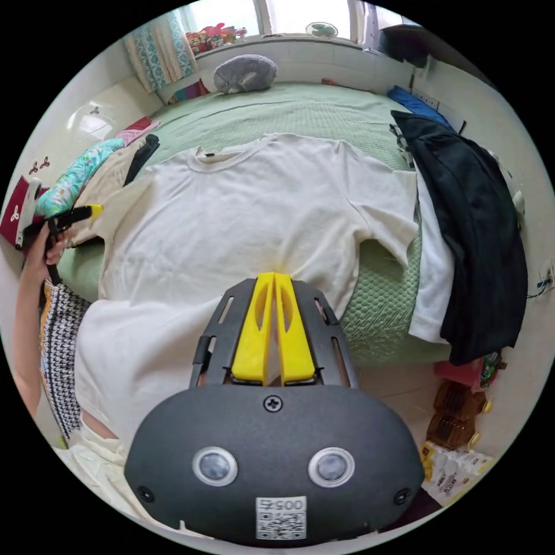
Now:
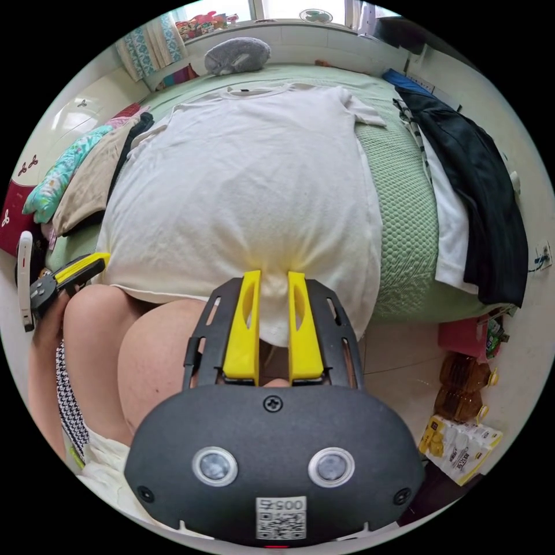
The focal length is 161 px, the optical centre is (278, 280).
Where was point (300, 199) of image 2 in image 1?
[271, 256]
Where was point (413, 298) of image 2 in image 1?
[384, 348]
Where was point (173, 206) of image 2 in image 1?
[166, 250]
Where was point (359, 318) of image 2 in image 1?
hidden
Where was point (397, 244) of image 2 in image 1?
[367, 299]
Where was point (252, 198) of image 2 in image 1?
[230, 252]
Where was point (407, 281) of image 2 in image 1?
[377, 334]
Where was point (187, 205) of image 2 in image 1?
[177, 251]
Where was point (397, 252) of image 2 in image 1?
[367, 307]
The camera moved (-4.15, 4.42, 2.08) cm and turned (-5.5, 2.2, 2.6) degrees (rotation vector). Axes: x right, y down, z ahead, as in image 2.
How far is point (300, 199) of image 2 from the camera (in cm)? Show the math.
In image 1: (271, 256)
Lens distortion: too large to triangulate
Depth ≈ 16.8 cm
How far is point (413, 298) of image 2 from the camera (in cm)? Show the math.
In image 1: (384, 348)
Lens distortion: too large to triangulate
Depth ≈ 17.3 cm
